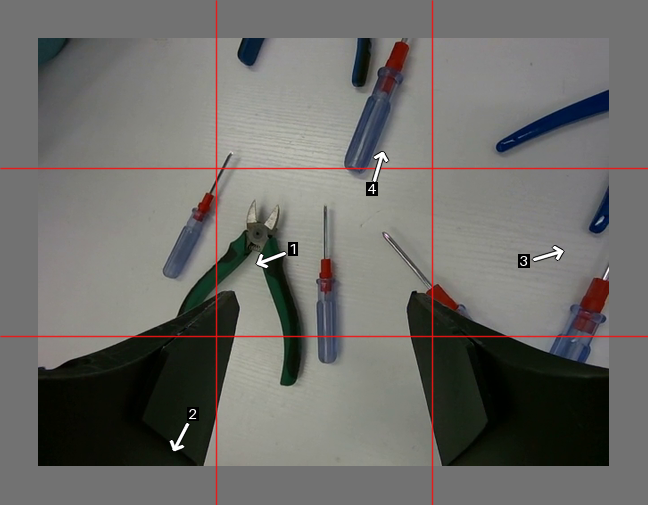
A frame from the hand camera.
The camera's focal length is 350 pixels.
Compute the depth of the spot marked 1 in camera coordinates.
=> 306 millimetres
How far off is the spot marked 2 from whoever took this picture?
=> 89 millimetres
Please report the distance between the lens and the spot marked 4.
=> 279 millimetres
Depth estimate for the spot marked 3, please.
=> 247 millimetres
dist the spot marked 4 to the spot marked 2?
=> 245 millimetres
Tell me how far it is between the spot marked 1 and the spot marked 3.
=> 232 millimetres
